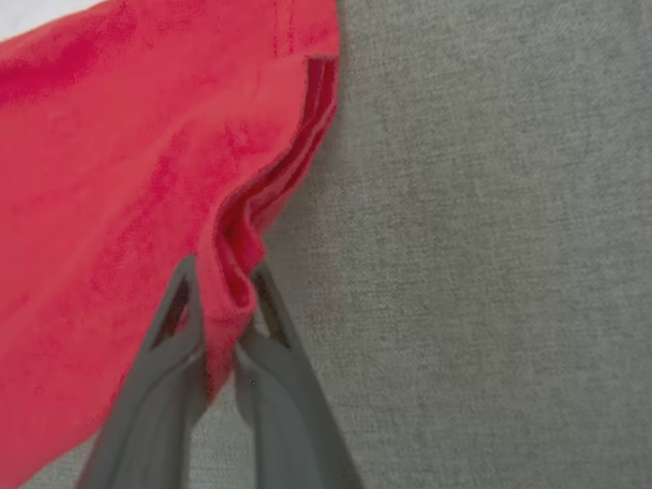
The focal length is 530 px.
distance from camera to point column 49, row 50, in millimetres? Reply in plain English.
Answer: Point column 49, row 50 is at a depth of 151 mm.
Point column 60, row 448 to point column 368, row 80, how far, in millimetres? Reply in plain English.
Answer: A string stretched from point column 60, row 448 to point column 368, row 80 would measure 137 mm.
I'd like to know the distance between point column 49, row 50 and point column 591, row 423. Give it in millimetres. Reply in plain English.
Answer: Point column 591, row 423 lies at a distance from point column 49, row 50 of about 176 mm.
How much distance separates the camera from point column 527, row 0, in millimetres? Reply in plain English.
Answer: In camera coordinates, point column 527, row 0 has a depth of 131 mm.
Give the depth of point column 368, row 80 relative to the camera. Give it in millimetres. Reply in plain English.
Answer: The camera sees point column 368, row 80 at a depth of 138 mm.
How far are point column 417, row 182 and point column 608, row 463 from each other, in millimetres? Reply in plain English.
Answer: Straight-line distance, point column 417, row 182 to point column 608, row 463: 73 mm.
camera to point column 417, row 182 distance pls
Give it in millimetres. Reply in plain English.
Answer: The distance between the camera and point column 417, row 182 comes out to 134 mm.
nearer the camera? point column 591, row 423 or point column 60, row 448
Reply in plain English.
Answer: Weighing point column 591, row 423 against point column 60, row 448 for camera distance, the nearer is point column 591, row 423.
